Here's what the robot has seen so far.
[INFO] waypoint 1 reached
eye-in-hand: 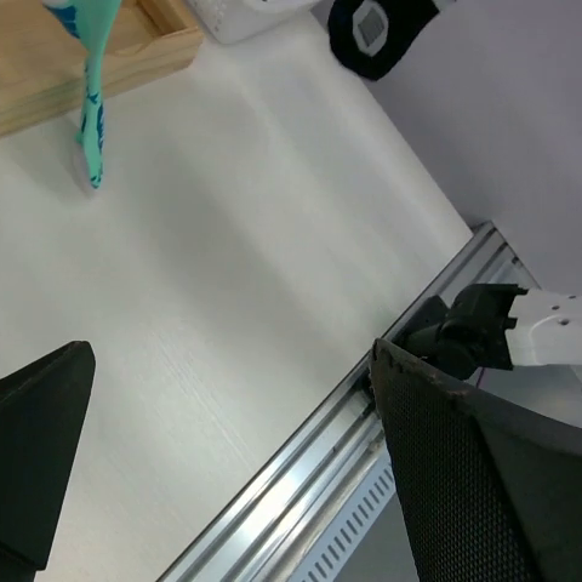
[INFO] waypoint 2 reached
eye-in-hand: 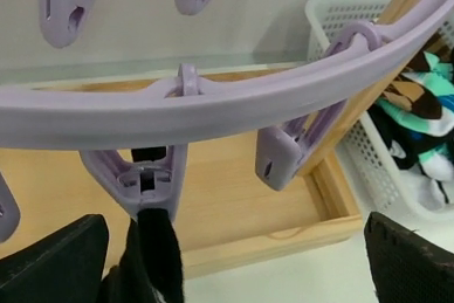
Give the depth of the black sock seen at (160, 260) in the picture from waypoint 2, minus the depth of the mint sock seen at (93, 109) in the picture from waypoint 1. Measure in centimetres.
-24.7 cm
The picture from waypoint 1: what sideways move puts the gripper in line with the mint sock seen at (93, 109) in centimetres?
11.4 cm to the left
